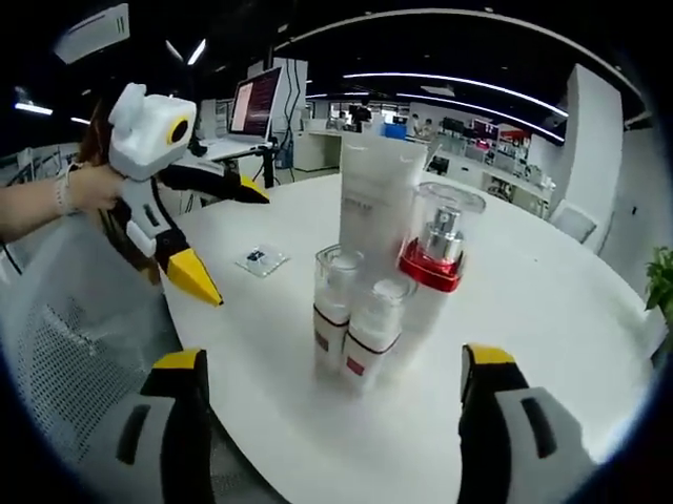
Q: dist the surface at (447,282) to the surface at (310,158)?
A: 3956 mm
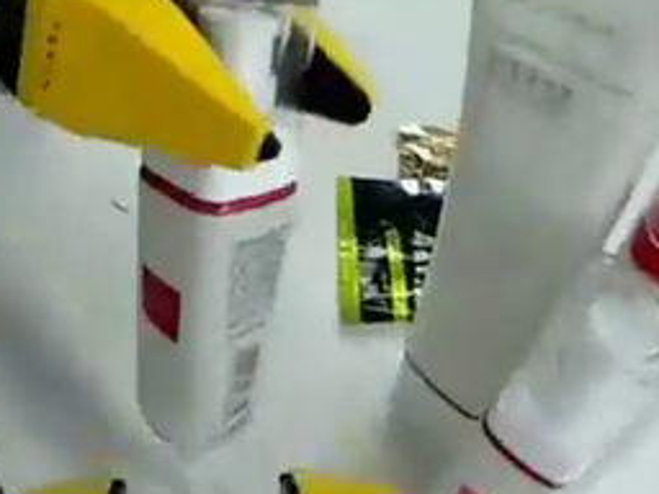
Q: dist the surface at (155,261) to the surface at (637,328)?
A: 103 mm
